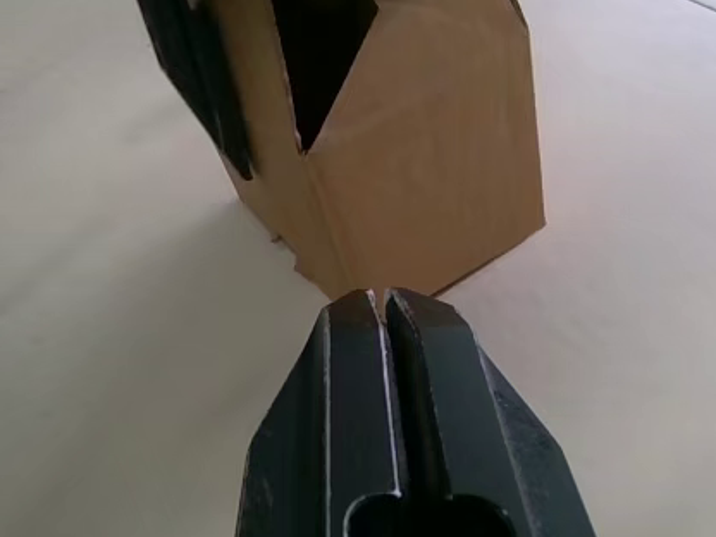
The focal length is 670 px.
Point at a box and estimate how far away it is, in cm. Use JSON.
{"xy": [381, 52], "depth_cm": 15.0}
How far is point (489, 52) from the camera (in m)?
0.165
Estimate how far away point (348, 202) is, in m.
0.169
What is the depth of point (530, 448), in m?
0.066
